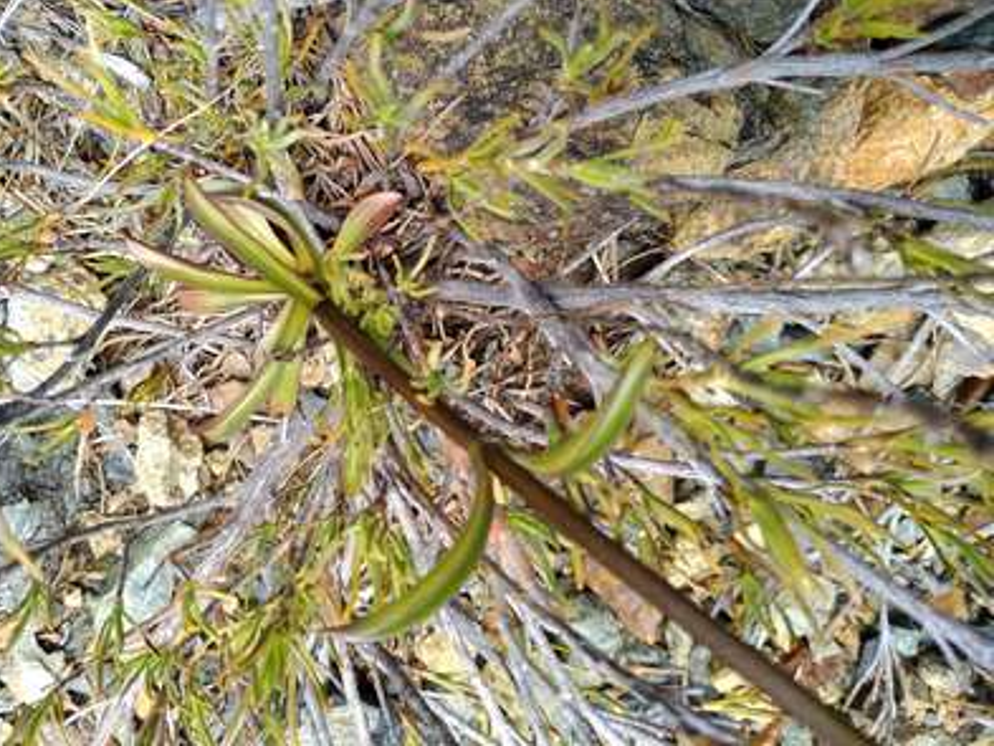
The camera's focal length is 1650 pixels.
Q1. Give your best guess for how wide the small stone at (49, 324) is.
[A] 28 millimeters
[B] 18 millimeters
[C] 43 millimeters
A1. [B] 18 millimeters

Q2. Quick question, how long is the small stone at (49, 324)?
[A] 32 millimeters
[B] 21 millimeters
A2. [A] 32 millimeters

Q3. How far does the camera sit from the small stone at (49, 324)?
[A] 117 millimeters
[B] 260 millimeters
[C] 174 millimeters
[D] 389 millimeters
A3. [D] 389 millimeters

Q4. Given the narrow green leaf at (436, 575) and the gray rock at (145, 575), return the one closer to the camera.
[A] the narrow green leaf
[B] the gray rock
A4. [A] the narrow green leaf

